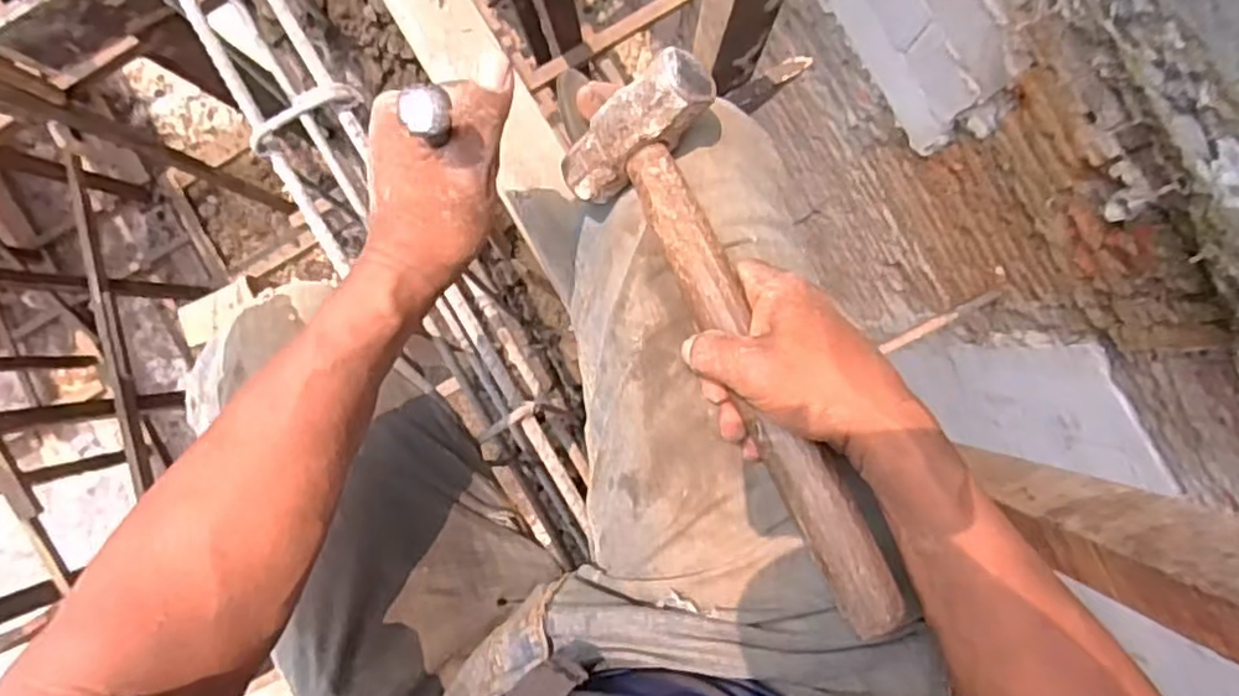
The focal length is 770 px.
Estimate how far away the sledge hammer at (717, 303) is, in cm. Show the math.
Edge pixels: (653, 58), (868, 639)
Physical size across the view ~ 32.5 cm
Size in the image = sqrt((868 - 653)**2 + (639 - 58)**2) = 620 px
Depth = focal length * physical size / size in the image = 770 * 32.5 / 620 = 40.4 cm
